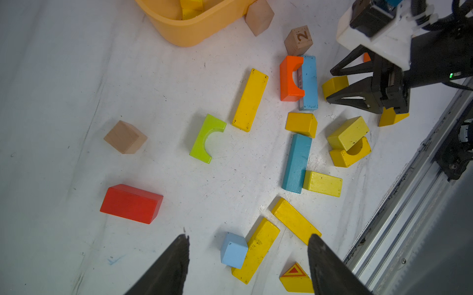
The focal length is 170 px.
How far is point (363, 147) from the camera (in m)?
0.28
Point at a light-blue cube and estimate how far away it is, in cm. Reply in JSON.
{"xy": [234, 250], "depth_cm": 23.2}
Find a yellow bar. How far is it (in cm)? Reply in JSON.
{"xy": [250, 100], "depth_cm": 25.9}
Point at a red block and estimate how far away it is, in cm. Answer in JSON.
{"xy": [130, 203], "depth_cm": 20.7}
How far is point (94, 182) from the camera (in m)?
0.22
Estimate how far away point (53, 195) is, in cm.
21.5
